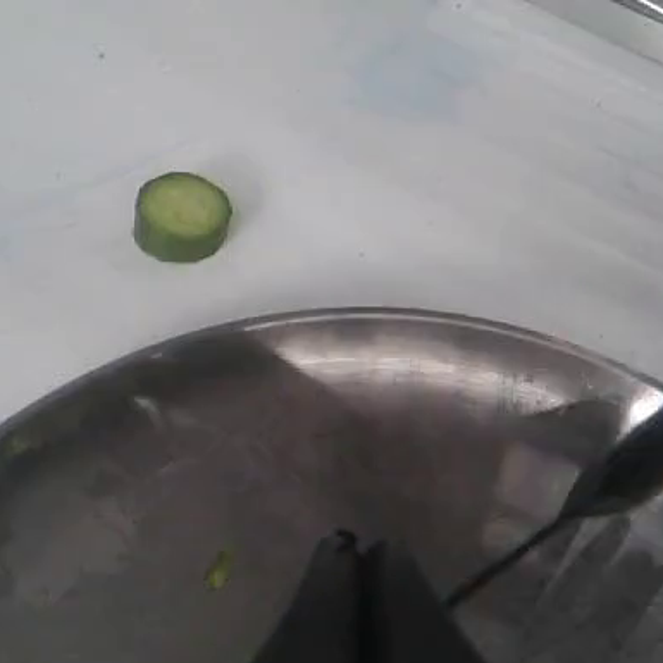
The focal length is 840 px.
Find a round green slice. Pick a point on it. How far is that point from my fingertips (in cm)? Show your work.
Where the fingertips would meet: pixel (363, 600), depth: about 12.0 cm
Round green slice: pixel (185, 214), depth: about 24.9 cm
Forward = object depth - fingertip depth = 24.9 - 12.0 = 12.9 cm
Right of the fingertips: about -5.1 cm
Down from the fingertips: about -7.9 cm
Total distance = sqrt(forward^2 + right^2 + down^2) = sqrt(12.9^2 + (-5.1)^2 + (-7.9)^2) = 16.0 cm
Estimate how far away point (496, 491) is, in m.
0.22
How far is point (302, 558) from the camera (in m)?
0.21
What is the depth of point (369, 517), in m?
0.21
